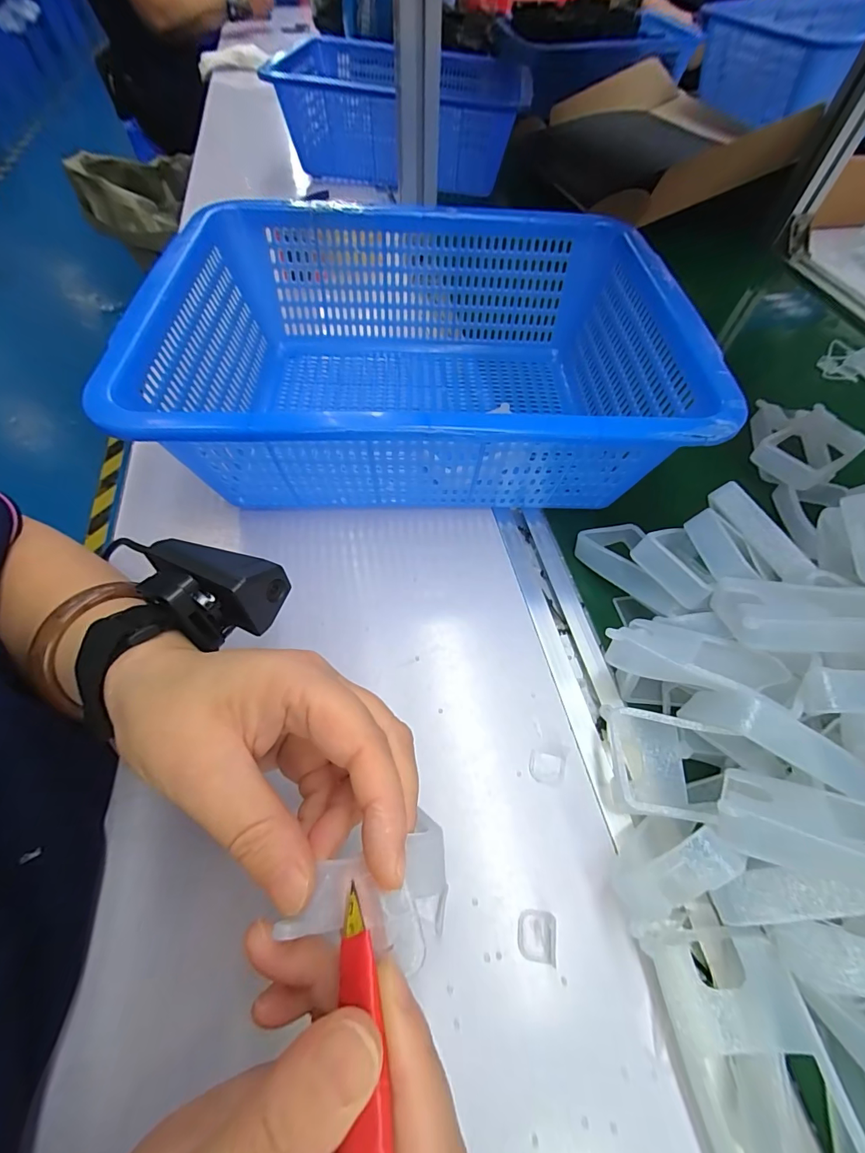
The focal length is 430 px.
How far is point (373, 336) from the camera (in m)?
0.30
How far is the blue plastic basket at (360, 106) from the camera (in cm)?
73.0
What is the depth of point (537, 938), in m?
0.21
